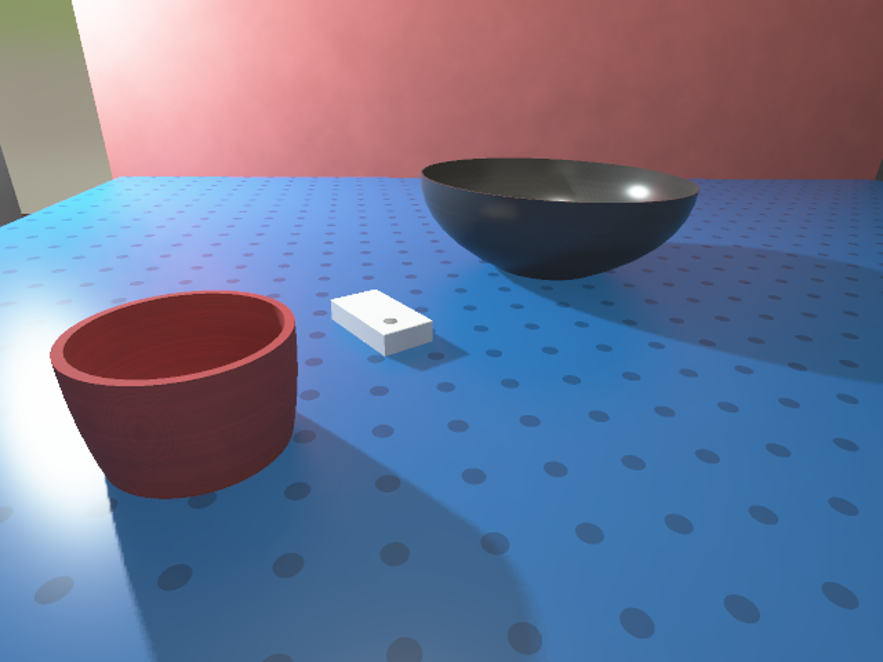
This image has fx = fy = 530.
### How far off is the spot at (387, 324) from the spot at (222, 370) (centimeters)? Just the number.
13.2

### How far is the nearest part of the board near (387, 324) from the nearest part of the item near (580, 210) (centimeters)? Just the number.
7.8

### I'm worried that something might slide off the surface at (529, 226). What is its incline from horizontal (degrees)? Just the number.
73

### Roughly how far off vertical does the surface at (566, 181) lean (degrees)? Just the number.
19

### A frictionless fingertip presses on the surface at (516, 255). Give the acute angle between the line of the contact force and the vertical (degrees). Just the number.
44

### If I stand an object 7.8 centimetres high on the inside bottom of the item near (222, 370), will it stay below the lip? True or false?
false

